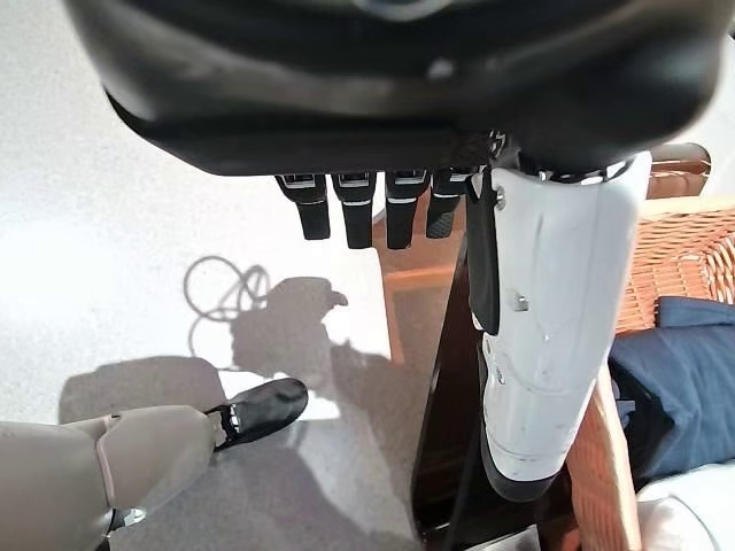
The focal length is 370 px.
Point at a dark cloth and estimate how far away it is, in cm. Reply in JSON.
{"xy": [674, 367], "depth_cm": 22.1}
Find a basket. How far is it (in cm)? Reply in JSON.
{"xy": [685, 249], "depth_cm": 29.9}
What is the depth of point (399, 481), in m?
0.527
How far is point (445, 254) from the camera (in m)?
0.654
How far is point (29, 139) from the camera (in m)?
0.544
